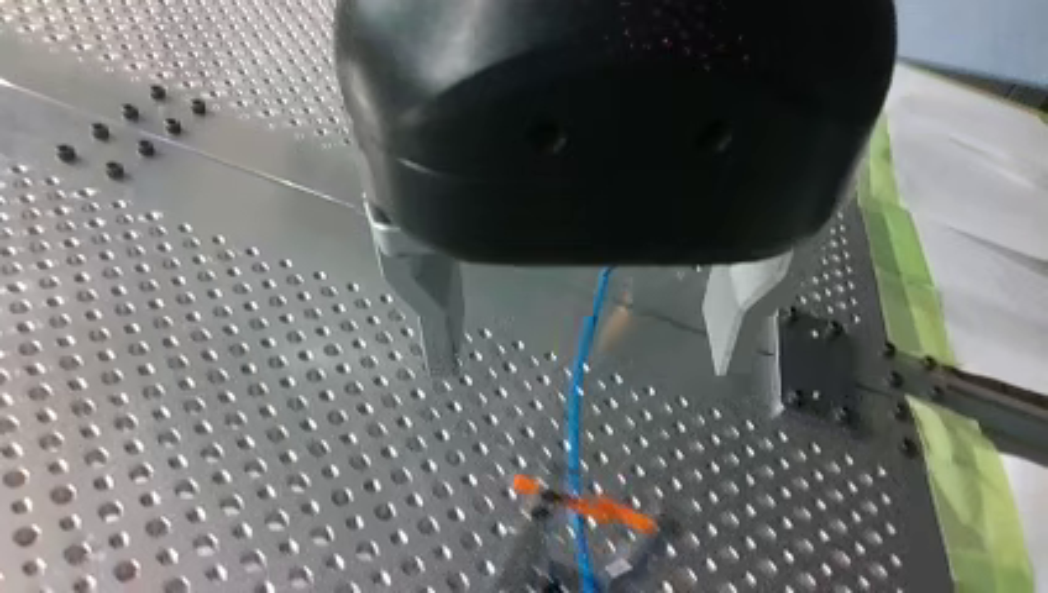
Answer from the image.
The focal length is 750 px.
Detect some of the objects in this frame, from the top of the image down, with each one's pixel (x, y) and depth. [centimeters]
- green tape: [908, 295]; 57.6 cm
- green tape: [970, 487]; 43.5 cm

